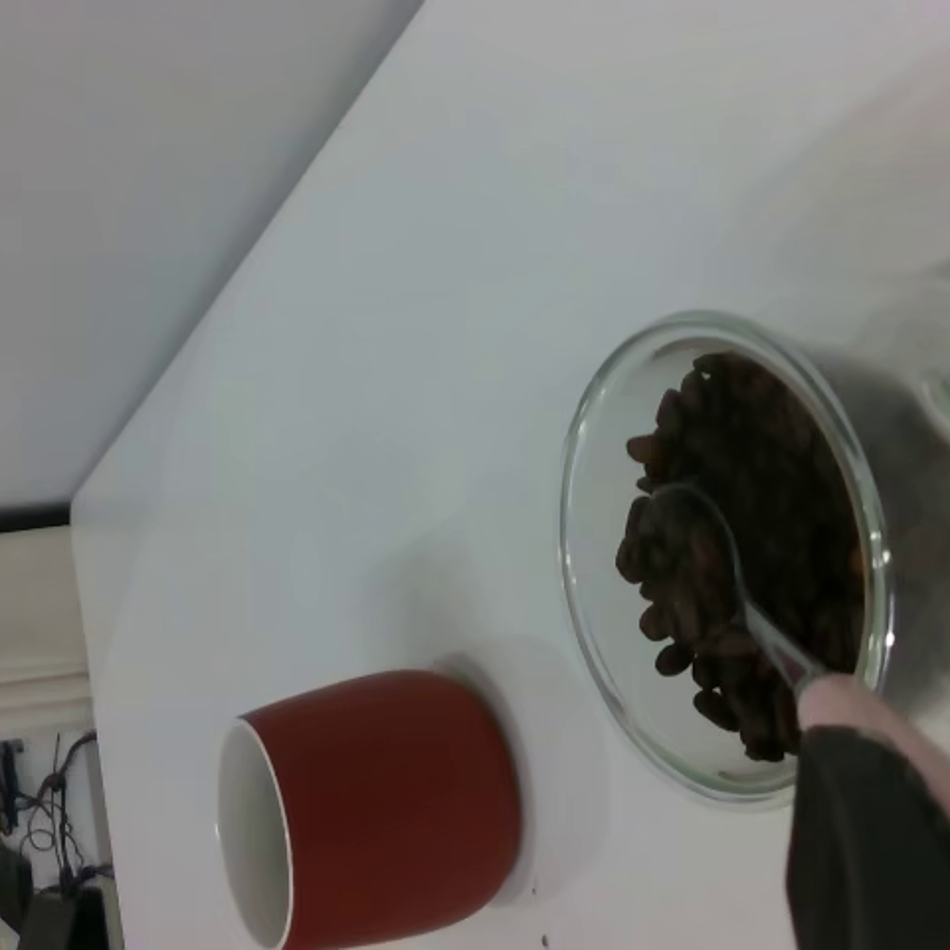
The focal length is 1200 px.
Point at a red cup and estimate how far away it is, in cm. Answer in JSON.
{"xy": [371, 812], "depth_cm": 38.7}
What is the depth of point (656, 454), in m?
0.238
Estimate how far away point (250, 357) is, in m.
0.623
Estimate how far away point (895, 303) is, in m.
0.270
